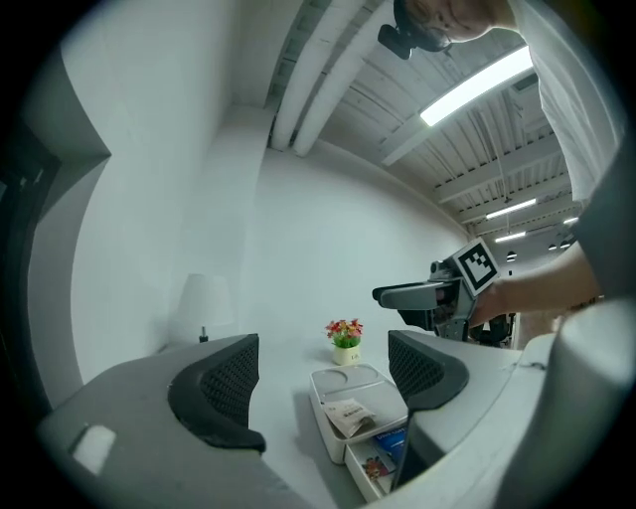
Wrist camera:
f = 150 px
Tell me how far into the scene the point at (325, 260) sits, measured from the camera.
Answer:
4.2 feet
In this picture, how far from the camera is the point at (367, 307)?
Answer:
4.7 feet
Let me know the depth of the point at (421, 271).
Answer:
6.5 feet
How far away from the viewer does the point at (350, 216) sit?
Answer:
4.9 feet
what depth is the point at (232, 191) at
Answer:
2.7 feet
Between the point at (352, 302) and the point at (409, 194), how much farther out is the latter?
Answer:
2.7 feet
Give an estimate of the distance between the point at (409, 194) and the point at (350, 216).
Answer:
4.8 feet
